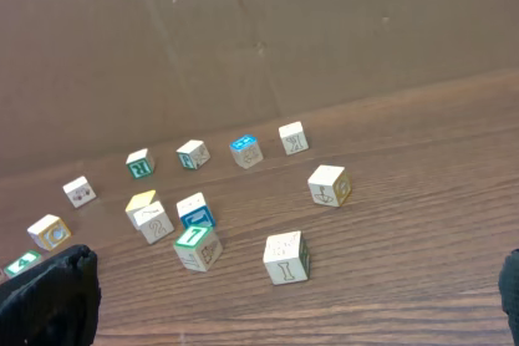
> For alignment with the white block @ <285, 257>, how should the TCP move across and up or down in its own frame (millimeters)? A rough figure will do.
20 mm left, 165 mm down
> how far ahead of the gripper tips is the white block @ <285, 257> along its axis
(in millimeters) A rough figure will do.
179 mm
